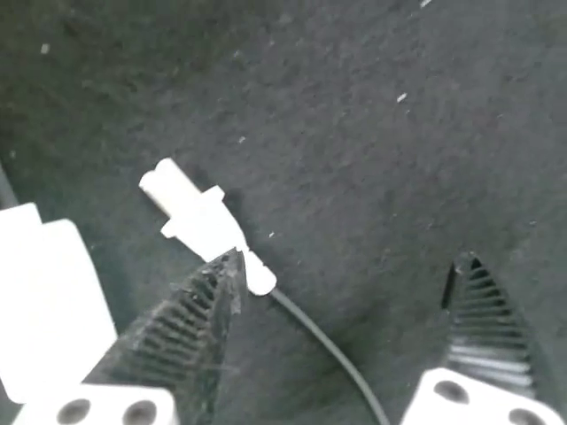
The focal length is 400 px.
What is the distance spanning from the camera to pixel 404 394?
169mm

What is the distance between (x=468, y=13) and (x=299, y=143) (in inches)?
2.85

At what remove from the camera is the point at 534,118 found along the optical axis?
0.15m

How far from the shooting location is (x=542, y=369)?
80 millimetres

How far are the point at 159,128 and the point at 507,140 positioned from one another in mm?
125

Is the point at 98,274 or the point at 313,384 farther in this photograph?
the point at 313,384

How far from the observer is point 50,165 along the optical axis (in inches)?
5.01

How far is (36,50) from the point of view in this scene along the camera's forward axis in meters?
0.12

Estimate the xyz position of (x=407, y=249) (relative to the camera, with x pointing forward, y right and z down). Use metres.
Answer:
(0.154, 0.049, 0.016)

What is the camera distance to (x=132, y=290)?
0.459ft

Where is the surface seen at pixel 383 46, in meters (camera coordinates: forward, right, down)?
(0.135, 0.035, -0.054)

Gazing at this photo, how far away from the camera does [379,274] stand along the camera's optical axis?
0.507 ft

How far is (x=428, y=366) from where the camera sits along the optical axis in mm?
168

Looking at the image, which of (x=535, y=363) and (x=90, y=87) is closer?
(x=535, y=363)

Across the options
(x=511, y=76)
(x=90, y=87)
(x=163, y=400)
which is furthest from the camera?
(x=511, y=76)

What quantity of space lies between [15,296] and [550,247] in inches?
7.65

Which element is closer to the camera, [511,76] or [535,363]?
[535,363]

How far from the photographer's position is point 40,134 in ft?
0.41

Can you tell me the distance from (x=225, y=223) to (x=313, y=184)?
0.110 ft

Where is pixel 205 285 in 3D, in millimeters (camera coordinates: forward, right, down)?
(108, -20, 21)

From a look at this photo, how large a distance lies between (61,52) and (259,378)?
131 millimetres

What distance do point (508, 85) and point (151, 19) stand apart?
124 mm

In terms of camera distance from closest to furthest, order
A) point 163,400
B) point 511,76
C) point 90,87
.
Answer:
1. point 163,400
2. point 90,87
3. point 511,76
